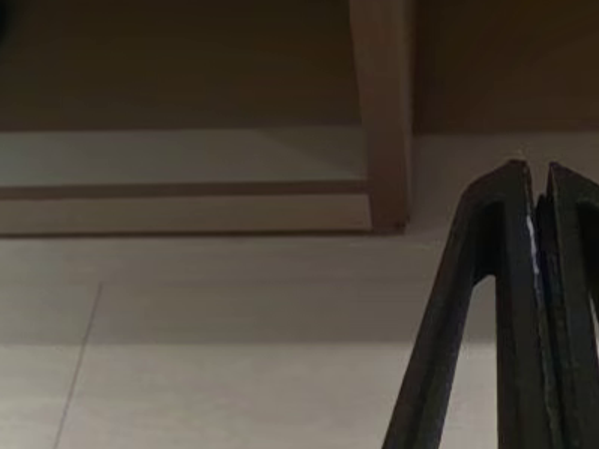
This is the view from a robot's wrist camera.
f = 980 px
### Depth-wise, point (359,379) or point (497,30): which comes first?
point (359,379)

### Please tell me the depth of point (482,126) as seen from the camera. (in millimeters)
1035 mm

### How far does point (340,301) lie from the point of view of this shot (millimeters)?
915 mm

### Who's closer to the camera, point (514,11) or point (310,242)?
point (310,242)

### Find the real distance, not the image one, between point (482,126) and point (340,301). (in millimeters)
265 mm

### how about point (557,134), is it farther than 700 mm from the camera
yep

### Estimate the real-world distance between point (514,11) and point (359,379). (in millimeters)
531 mm

